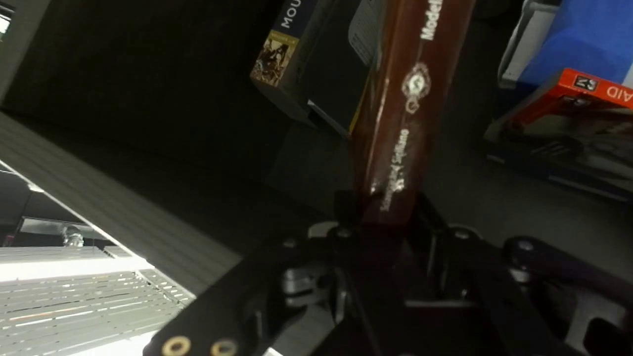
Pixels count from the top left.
Report the depth value at the surface at (209, 123). Maybe 401 mm.
Roughly how much farther back than the thick dark red-brown book located at (418, 93) is the red book located at (596, 91)? About 71 mm further away.
Depth estimate for the surface at (278, 174), please. 531 mm.
How far does the surface at (224, 157) lie from the point of view of this shot? Maybe 443 mm.
